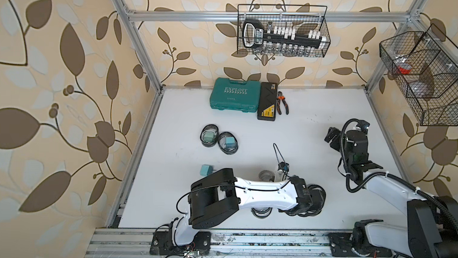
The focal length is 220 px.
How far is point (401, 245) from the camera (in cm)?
51.4
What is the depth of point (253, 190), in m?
0.50
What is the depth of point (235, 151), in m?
0.97
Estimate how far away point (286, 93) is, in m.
1.21
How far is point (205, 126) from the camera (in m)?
1.03
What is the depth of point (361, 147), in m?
0.68
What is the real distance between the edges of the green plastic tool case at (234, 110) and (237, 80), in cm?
19.6
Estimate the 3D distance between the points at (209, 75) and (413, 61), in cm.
93.3
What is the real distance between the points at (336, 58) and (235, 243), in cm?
93.8
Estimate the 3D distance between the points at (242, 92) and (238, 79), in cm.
12.2
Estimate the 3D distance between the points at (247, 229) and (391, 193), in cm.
48.5
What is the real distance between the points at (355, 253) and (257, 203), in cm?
48.8
